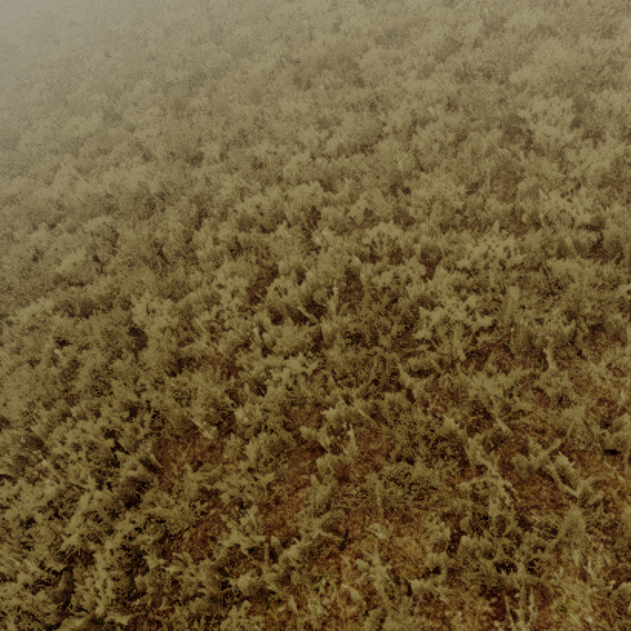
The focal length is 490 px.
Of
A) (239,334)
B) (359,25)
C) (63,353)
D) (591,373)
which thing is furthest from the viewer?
(359,25)

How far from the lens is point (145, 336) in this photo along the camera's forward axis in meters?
6.28

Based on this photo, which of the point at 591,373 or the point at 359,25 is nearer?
the point at 591,373

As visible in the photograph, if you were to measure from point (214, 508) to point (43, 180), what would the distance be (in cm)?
827

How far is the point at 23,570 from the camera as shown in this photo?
166 inches

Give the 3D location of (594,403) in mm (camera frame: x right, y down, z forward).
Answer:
(2265, 699, 4461)

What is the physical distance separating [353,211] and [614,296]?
283 centimetres

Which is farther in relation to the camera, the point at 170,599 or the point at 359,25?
the point at 359,25

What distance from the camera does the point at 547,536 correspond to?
400 centimetres

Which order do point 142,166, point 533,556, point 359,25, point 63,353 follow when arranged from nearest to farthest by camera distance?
point 533,556 → point 63,353 → point 142,166 → point 359,25

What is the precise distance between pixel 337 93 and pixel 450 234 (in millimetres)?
3745

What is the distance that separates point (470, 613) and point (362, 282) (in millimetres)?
3025

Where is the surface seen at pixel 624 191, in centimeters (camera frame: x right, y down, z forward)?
(330, -138, 569)

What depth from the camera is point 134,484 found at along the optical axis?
4.97 metres

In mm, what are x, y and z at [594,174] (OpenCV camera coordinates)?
(2882, -1507, 5432)

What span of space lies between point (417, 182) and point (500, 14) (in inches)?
171

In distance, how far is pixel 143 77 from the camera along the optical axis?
10.7 metres

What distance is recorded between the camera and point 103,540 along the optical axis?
14.4 ft

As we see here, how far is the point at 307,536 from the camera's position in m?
4.15

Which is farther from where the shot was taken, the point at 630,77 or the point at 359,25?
the point at 359,25

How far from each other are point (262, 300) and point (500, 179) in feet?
10.9

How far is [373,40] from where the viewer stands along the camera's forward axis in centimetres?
861

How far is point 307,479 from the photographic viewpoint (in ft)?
15.3
